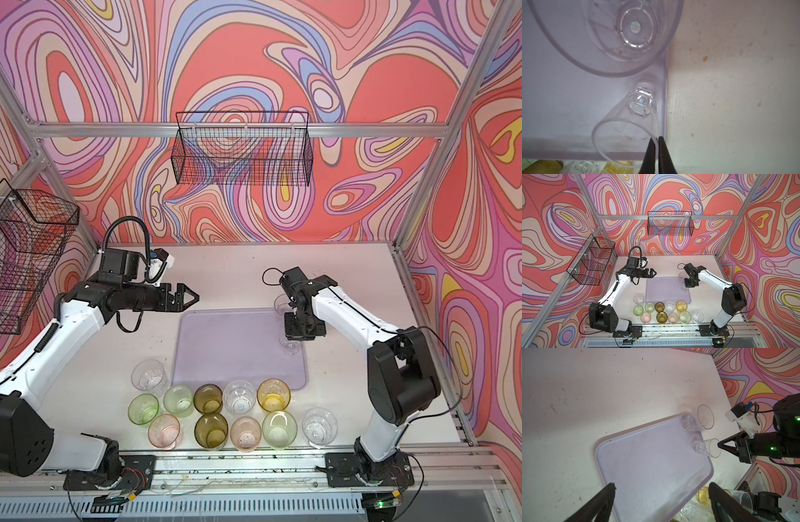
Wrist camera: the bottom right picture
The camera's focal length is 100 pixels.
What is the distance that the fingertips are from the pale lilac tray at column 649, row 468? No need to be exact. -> 21 cm.
